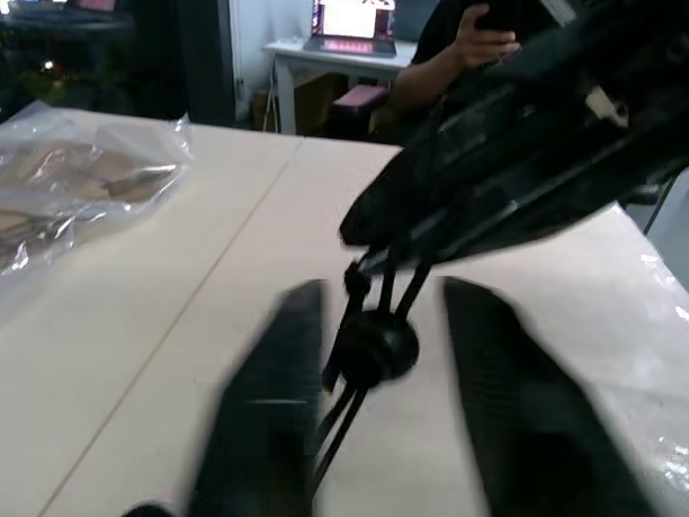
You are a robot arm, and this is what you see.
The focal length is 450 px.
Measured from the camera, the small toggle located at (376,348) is 10.3 cm away.
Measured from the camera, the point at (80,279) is 32.4 cm away.
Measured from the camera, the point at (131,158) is 47.4 cm away.
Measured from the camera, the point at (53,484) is 20.5 cm away.
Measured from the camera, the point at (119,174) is 42.6 cm away.
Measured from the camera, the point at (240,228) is 40.1 cm away.
